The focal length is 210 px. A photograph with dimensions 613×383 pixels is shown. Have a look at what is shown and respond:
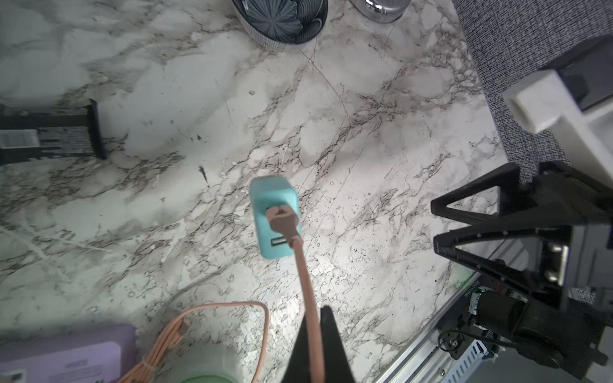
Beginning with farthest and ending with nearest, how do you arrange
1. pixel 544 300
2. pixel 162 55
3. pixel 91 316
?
pixel 162 55, pixel 91 316, pixel 544 300

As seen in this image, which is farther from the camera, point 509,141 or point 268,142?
point 509,141

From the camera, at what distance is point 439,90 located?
15.52 inches

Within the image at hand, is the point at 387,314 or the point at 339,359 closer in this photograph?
the point at 339,359

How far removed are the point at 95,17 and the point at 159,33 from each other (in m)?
0.054

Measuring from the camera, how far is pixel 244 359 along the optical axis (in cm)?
25.4

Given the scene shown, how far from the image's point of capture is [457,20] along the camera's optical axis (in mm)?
420

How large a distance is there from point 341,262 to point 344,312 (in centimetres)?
6.6

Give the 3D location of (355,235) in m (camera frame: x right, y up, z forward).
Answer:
(0.062, -0.056, 0.316)

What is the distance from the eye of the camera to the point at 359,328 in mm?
313

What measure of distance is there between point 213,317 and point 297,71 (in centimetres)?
30.7

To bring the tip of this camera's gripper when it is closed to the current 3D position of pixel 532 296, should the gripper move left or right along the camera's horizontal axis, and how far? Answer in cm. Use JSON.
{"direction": "right", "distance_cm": 14.6}

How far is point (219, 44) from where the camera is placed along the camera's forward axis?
259 millimetres

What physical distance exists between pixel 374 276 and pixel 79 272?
0.342 meters

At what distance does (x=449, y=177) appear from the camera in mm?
395

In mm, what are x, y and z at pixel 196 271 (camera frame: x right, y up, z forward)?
(-131, -80, 239)

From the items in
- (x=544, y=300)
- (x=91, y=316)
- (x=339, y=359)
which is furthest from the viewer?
(x=91, y=316)

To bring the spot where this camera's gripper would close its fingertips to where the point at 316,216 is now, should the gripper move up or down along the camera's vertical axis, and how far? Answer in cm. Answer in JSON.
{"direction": "up", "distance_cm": 2.2}

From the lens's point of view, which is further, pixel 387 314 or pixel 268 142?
pixel 387 314

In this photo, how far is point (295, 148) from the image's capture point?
288mm

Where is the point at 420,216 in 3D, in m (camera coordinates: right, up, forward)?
(0.183, -0.035, 0.365)

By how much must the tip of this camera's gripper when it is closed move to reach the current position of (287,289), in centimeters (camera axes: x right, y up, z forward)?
(-3.4, -6.4, 18.1)

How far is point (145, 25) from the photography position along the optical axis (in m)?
0.232

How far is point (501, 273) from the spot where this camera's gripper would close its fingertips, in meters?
0.143

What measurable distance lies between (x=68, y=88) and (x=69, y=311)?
0.198 meters

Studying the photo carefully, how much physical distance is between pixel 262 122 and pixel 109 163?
0.163 meters

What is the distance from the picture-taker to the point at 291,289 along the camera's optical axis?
10.93 inches
